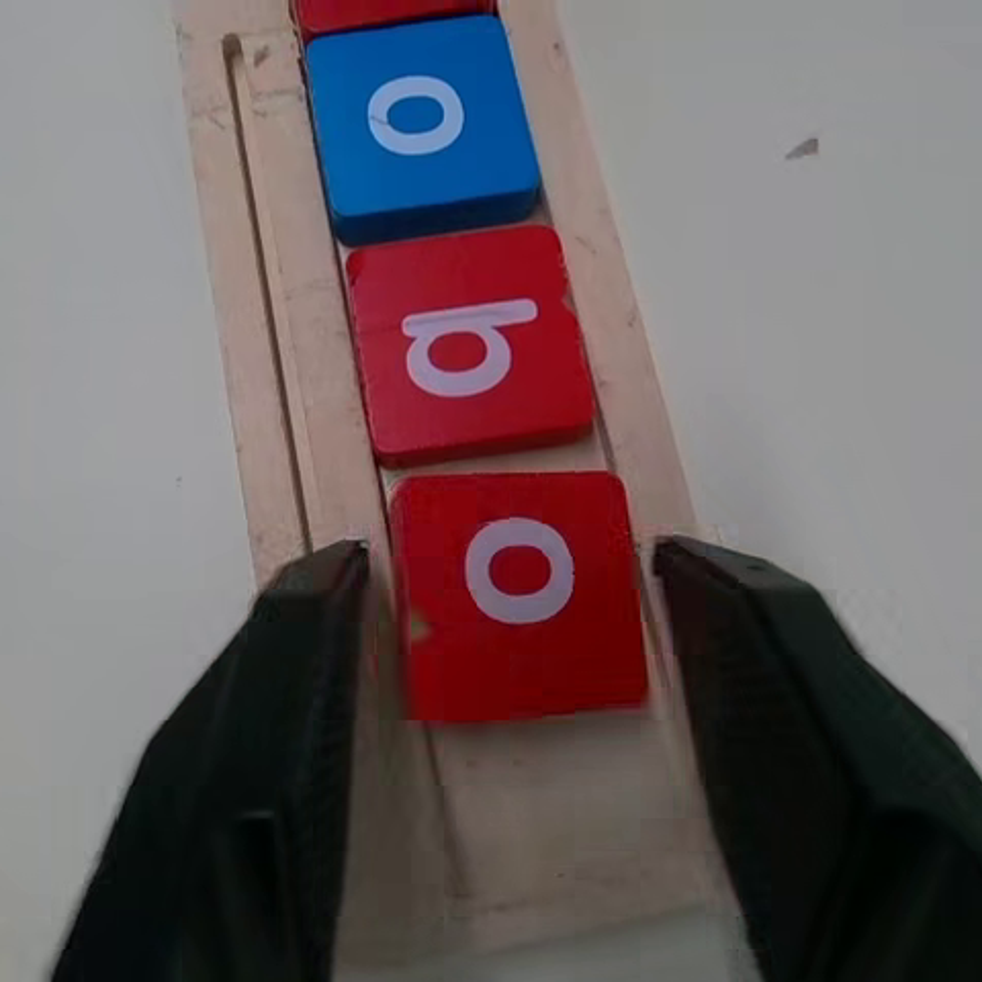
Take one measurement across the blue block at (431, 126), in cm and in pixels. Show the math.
Physical size ≈ 3.0 cm
Edges: (320, 144), (524, 112)
Size in the image = sqrt((524 - 320)^2 + (144 - 112)^2) = 206 px
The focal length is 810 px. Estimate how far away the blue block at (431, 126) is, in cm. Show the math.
Depth = focal length * physical size / size in the image = 810 * 3.0 / 206 = 11.8 cm
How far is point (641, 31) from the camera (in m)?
0.142
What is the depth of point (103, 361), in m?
0.129
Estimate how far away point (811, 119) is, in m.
0.140
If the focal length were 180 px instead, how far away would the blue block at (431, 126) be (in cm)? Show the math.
Depth = focal length * physical size / size in the image = 180 * 3.0 / 206 = 2.6 cm
